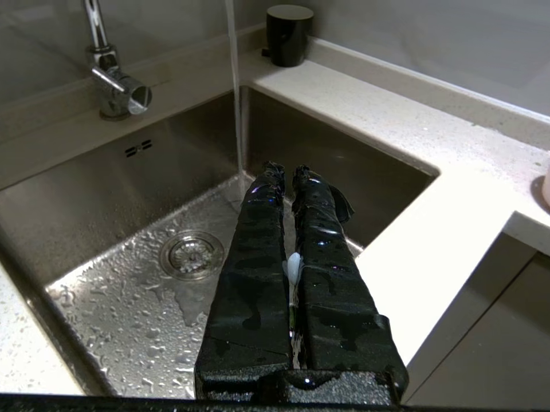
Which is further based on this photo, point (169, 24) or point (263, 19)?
point (263, 19)

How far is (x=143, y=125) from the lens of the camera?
59.3 cm

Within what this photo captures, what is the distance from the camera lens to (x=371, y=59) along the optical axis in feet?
2.35

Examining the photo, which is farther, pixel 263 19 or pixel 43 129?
pixel 263 19

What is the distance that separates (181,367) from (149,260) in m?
0.21

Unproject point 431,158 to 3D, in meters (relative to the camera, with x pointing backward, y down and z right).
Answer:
(-0.564, -0.070, 0.228)

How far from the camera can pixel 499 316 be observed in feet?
2.00

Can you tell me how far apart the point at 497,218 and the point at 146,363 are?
502 mm

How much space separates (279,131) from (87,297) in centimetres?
44.9

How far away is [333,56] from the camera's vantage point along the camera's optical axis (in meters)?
0.76

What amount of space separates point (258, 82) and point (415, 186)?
34.7 centimetres

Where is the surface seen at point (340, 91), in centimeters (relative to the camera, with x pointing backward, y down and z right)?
(-69.9, -21.1, 11.8)

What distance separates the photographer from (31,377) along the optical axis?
0.965ft

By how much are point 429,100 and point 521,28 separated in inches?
6.20

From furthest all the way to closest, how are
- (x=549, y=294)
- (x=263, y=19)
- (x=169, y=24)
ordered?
(x=263, y=19), (x=169, y=24), (x=549, y=294)

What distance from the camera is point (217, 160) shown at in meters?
0.77

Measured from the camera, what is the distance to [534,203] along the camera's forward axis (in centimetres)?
50.4

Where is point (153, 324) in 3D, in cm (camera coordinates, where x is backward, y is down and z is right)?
(-56.3, 18.4, -18.9)

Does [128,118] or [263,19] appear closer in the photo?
[128,118]

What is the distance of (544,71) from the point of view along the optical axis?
0.56 m

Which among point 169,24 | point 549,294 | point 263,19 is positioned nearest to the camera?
point 549,294

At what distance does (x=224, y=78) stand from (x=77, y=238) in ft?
1.31

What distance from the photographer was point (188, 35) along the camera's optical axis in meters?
0.70
